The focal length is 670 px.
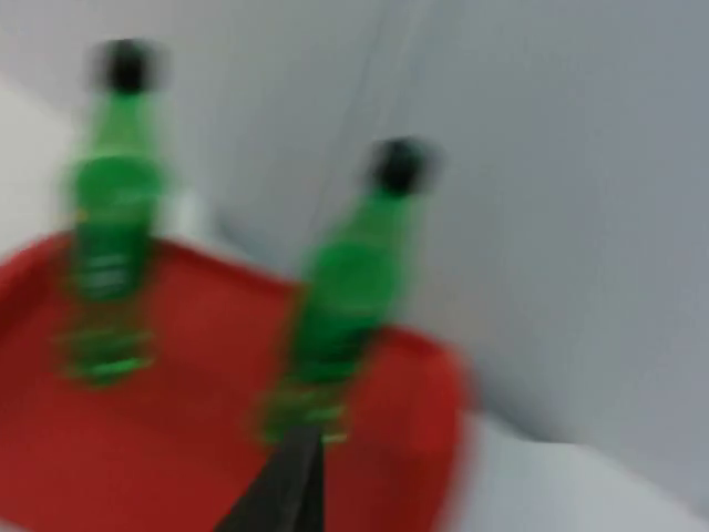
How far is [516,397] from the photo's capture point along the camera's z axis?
57.6cm

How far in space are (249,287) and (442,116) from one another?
0.726 ft

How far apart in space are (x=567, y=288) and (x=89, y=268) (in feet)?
1.08

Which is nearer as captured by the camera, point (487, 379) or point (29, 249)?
point (29, 249)

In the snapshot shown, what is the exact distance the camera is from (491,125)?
1.530 ft

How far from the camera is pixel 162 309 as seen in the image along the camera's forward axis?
0.55 meters

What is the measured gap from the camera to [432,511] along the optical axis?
1.538 ft

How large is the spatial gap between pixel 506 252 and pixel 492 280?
3.1 cm

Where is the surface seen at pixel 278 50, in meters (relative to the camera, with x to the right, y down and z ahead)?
(-0.060, -0.188, 0.542)

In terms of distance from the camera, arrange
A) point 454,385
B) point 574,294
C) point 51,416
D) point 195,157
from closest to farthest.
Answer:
point 51,416 → point 574,294 → point 454,385 → point 195,157

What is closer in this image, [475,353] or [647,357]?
[647,357]

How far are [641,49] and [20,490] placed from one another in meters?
0.45

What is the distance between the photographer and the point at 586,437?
1.829 ft

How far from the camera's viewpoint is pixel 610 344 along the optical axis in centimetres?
50.1

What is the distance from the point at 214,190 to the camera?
66.7 cm

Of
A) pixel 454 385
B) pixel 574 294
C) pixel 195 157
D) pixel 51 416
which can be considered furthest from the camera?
pixel 195 157

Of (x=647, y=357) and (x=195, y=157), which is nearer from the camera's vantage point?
(x=647, y=357)

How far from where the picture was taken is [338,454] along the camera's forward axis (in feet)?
1.59

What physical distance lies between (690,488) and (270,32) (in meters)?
0.48

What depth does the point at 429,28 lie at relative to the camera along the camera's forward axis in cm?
45.9

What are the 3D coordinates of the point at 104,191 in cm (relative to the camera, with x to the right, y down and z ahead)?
(-13.6, -5.2, 37.2)

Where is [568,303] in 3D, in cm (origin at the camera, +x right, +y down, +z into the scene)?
(16.0, 1.3, 50.3)

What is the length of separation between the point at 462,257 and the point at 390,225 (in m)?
0.20
